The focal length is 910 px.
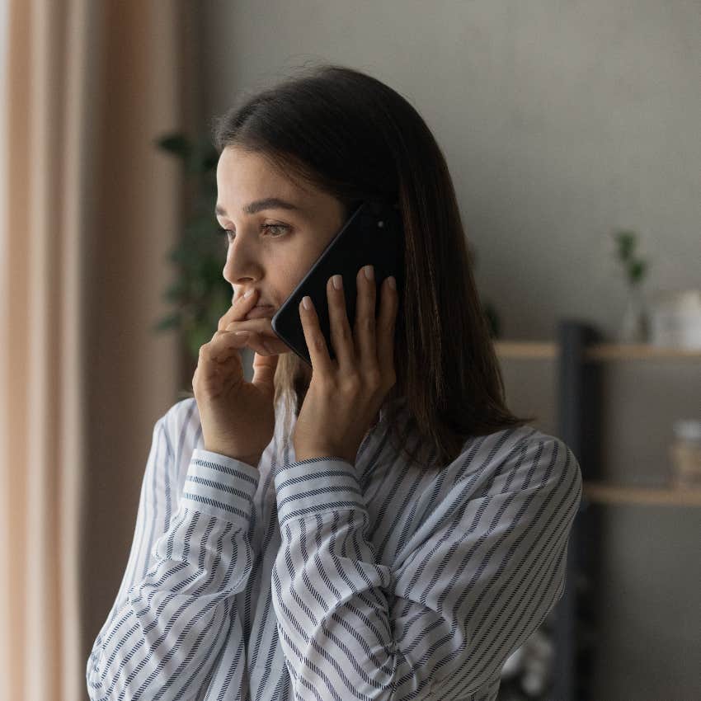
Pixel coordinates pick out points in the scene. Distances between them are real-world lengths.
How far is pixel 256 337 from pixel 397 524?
0.27 meters

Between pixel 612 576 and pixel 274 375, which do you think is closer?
pixel 274 375

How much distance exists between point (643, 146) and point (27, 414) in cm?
201

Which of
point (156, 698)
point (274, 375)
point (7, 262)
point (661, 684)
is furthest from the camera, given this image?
point (661, 684)

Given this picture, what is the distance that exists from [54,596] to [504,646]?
185cm

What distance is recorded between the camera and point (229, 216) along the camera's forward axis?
104cm

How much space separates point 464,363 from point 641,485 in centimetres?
194

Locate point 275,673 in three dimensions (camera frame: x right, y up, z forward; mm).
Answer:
(-79, -340, 958)

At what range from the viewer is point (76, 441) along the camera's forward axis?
252 cm

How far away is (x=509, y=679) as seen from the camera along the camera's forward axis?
2703mm

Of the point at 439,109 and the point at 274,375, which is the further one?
the point at 439,109

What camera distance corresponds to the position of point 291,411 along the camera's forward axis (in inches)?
45.2

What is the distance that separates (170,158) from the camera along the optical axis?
2961mm

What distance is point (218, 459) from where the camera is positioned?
1.02m

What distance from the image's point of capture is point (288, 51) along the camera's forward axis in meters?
3.13

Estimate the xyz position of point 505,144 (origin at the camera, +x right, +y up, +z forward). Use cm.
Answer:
(51, 67, 297)

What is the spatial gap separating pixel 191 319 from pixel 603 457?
1.39 metres

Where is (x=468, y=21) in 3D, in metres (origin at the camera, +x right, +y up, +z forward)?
(0.39, 1.08, 2.99)

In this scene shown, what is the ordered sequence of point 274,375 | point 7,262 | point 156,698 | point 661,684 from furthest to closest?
point 661,684 > point 7,262 > point 274,375 > point 156,698

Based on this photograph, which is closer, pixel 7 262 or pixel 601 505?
pixel 7 262

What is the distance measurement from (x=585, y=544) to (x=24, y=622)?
1630 mm

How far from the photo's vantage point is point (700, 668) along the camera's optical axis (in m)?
2.83

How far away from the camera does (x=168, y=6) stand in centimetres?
297
